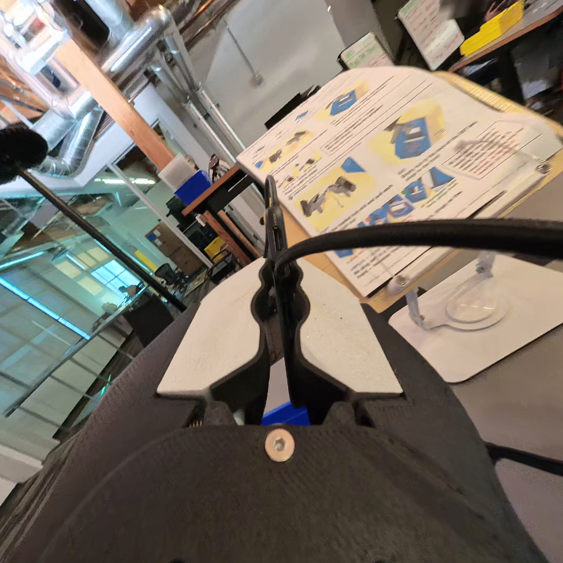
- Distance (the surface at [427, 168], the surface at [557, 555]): 38.9 centimetres.
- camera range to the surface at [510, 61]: 165.3 centimetres.
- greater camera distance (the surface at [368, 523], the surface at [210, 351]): The surface at [210, 351].
